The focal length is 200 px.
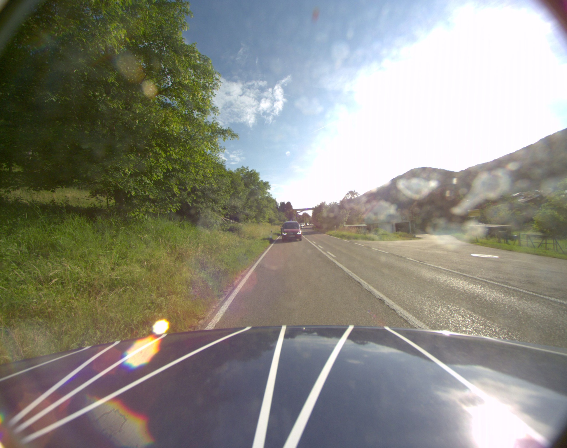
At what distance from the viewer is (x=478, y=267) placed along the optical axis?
6.90 meters

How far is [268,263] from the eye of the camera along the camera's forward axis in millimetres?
8623

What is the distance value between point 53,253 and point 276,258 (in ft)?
23.8

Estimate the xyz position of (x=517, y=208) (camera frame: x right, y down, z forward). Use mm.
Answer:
(54497, -4175, 46539)

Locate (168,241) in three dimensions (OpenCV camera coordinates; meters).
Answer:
(-5.00, 0.64, 8.62)

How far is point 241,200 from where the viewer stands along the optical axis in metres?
29.8

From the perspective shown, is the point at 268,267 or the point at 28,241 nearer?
the point at 28,241

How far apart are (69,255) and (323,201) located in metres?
67.0

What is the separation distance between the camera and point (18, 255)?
4.15 metres

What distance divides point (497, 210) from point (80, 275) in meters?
71.8

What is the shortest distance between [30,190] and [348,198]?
38226 millimetres

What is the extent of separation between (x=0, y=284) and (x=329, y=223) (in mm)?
31399

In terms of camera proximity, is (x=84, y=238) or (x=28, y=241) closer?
(x=28, y=241)

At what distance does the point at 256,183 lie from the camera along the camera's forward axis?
39208 mm

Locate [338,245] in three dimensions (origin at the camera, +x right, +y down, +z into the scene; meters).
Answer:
(3.74, 1.33, 13.88)

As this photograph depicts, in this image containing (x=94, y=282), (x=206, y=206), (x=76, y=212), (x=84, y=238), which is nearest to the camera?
(x=94, y=282)

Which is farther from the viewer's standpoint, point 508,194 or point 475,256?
point 508,194

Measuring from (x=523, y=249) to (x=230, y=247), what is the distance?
19122mm

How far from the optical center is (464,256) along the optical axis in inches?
381

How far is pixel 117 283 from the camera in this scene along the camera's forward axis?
4.64 meters

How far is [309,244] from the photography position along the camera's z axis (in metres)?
15.2

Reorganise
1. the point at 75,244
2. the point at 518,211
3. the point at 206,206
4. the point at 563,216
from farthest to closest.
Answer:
1. the point at 518,211
2. the point at 563,216
3. the point at 206,206
4. the point at 75,244

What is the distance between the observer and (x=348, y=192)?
3956 centimetres
